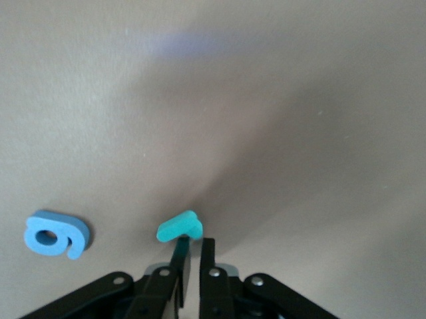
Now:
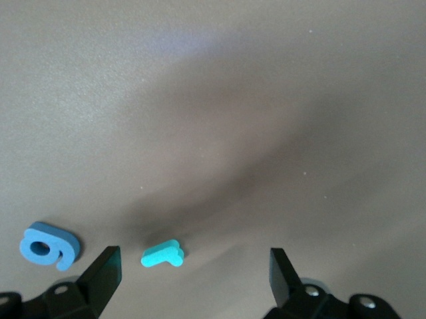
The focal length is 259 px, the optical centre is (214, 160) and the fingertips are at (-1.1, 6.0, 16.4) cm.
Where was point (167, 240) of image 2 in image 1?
[182, 211]
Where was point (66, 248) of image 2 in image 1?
[74, 234]
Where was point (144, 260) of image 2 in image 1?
[160, 234]
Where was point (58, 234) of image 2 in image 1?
[63, 219]
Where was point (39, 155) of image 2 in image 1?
[34, 146]
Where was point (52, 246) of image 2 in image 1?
[59, 233]
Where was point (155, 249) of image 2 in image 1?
[171, 222]
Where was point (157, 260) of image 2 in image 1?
[174, 234]
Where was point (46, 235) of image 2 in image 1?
[51, 222]
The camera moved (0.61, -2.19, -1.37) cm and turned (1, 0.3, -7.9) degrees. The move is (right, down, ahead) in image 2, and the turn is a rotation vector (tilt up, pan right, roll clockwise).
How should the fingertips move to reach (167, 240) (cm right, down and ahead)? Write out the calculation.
Same point in image 1: (182, 211)
Lens distortion: small
Without the rotation = (182, 211) rotated by (-1, -0.3, 7.9) degrees = (173, 211)
Shift in y = 211 − 240 = -29 px
Pixels from centre = 211 − 160 = 51 px
Depth = (focal length × move down − pixels from centre × move ahead) / shift = (259 × (-2.19) − 51 × (-1.37)) / (-29) = (-567.21 − (-69.87)) / (-29) = -497.34 / (-29) = 17.1 cm
Right of the camera = (x − centre x) × depth / focal length = (167 − 214) × 17.1 / 259 = -3.1 cm
Down from the camera = (y − centre y) × depth / focal length = (240 − 160) × 17.1 / 259 = 5.3 cm
From the fingertips = (right, down, depth) − fingertips = (-3.1, 5.3, 17.1) − (-1.1, 6.0, 16.4) = (-2.0, -0.7, 0.7) cm
Between the fingers? maybe
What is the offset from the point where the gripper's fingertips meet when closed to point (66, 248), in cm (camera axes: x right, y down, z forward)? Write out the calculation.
Same point in image 1: (74, 234)
Lens distortion: small
Without the rotation = (74, 234) rotated by (-1, -0.3, 7.9) degrees = (62, 219)
Shift in y = 219 − 248 = -29 px
Pixels from centre = 219 − 160 = 59 px
Depth = (focal length × move down − pixels from centre × move ahead) / shift = (259 × (-2.19) − 59 × (-1.37)) / (-29) = (-567.21 − (-80.83)) / (-29) = -486.38 / (-29) = 16.8 cm
Right of the camera ≈ -9.8 cm
Down from the camera ≈ 5.8 cm
From the fingertips = (right, down, depth) − fingertips = (-9.8, 5.8, 16.8) − (-1.1, 6.0, 16.4) = (-8.7, -0.2, 0.4) cm
Between the fingers? no
